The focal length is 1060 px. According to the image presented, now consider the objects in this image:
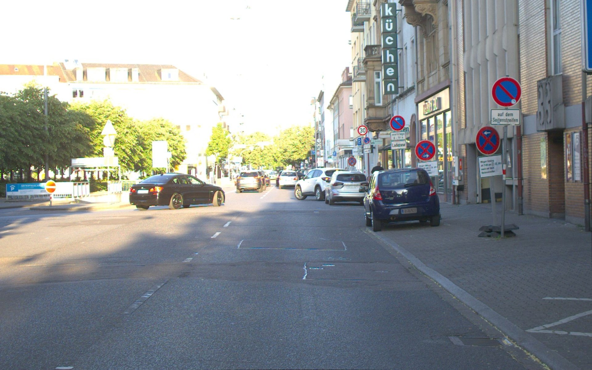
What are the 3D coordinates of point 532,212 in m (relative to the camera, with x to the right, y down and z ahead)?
(6.41, 0.84, 28.36)

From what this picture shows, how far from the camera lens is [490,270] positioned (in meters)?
15.9

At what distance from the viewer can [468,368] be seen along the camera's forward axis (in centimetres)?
846

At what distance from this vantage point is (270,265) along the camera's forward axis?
1708 cm

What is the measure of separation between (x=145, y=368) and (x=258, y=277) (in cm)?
730

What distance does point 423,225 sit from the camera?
1086 inches

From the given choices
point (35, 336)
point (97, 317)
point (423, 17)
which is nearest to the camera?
point (35, 336)

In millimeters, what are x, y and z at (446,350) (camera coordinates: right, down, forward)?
(1334, 1473, 9257)

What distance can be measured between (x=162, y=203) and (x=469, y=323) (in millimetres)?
32076

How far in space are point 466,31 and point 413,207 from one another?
46.7ft

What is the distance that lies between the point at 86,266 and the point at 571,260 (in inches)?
307

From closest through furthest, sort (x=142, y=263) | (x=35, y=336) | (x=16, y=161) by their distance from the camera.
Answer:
(x=35, y=336) → (x=142, y=263) → (x=16, y=161)

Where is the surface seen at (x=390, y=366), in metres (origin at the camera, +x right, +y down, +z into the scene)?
(0.78, 1.48, 8.51)

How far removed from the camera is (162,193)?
4148 centimetres

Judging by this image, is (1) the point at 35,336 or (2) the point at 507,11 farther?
(2) the point at 507,11

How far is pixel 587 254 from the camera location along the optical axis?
17273mm

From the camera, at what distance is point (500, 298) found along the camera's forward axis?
12.6m

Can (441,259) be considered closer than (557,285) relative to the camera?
No

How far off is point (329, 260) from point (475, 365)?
9.64 metres

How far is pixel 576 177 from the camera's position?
921 inches

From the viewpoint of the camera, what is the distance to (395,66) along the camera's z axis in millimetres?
55019

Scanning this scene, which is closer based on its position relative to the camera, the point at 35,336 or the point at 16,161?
the point at 35,336

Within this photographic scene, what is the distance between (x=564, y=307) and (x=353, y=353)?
343 cm
